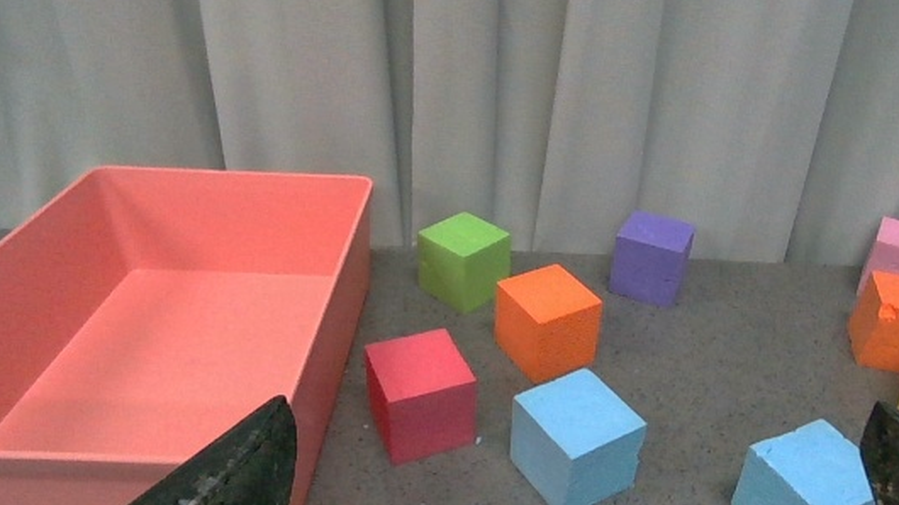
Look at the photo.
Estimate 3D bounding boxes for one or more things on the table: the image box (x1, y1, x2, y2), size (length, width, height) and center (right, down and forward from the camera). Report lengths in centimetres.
pink cube: [365, 329, 477, 464]; [6.6, 5.8, 6.2]; [-2.2, 10.3, 46.5] cm

